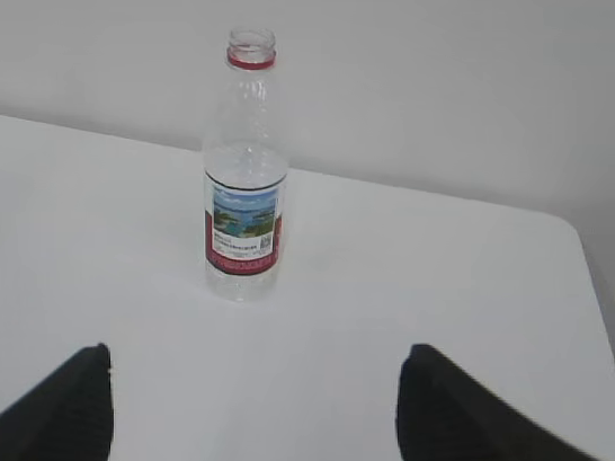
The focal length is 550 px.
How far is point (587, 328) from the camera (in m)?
0.469
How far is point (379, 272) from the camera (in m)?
0.508
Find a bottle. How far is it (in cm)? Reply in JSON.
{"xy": [246, 162], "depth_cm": 37.9}
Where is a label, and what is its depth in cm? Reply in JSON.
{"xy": [243, 219], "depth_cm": 40.7}
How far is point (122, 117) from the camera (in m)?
0.669
